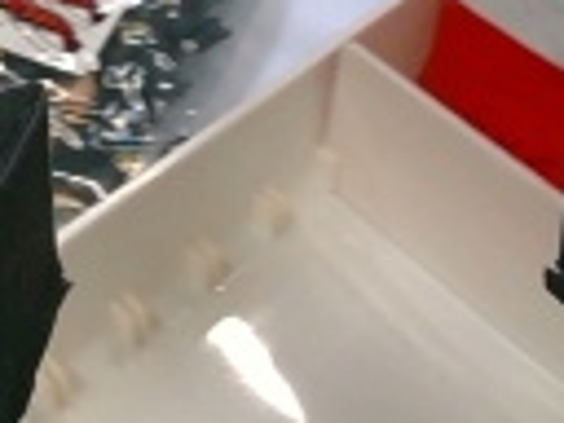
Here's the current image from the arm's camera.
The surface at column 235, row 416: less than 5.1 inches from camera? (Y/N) N
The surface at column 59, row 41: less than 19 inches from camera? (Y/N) Y
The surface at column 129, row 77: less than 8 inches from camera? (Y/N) N
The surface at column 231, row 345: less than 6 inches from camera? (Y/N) N
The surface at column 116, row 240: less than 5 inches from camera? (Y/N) N
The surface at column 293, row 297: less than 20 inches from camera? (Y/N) Y
